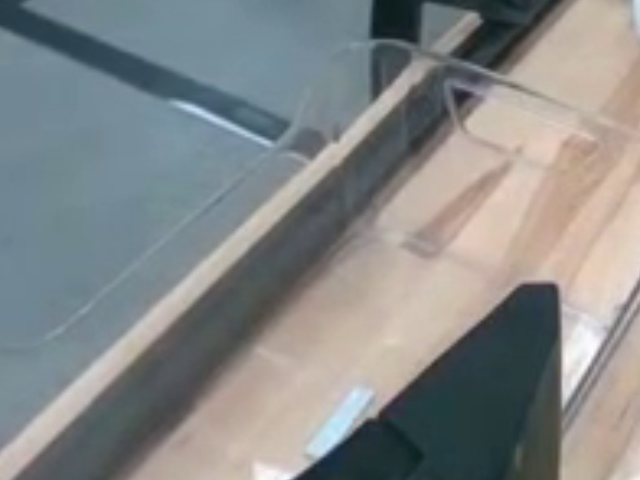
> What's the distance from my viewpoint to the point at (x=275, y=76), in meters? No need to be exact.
about 2.09 m
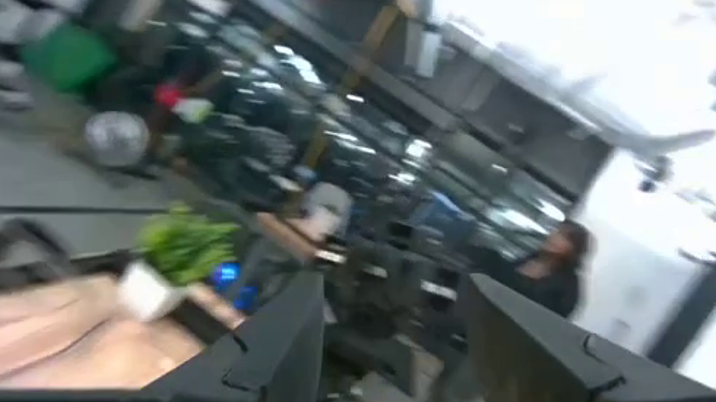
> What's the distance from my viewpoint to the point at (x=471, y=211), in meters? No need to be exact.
about 4.09 m
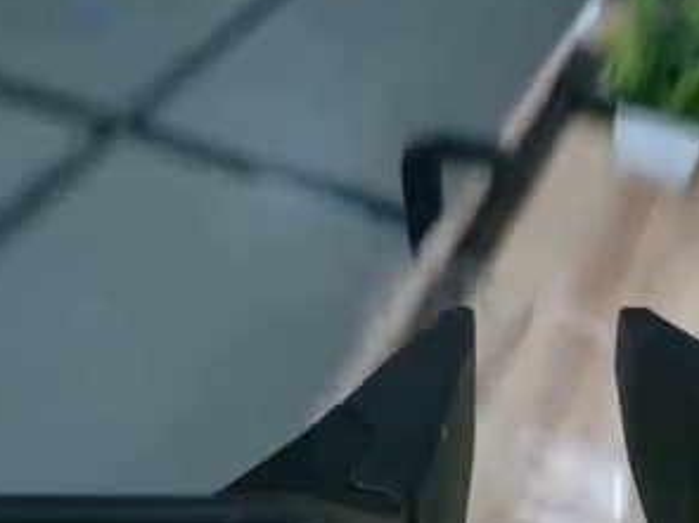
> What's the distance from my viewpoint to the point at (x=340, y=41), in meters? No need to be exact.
about 2.39 m
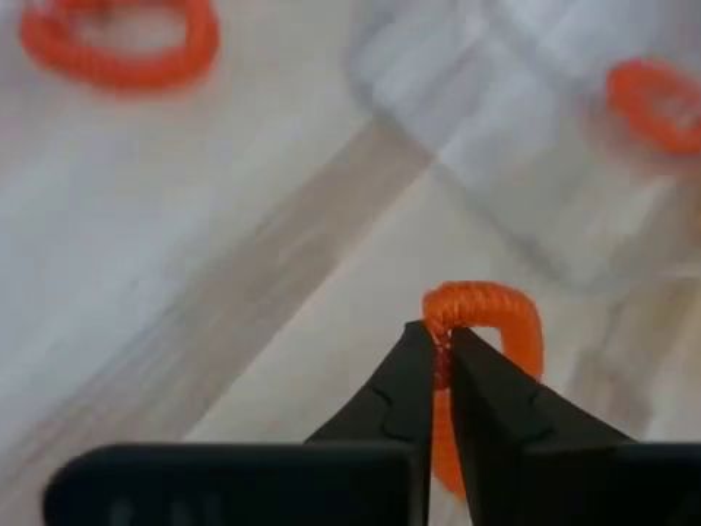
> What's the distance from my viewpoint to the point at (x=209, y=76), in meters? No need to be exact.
about 0.17 m
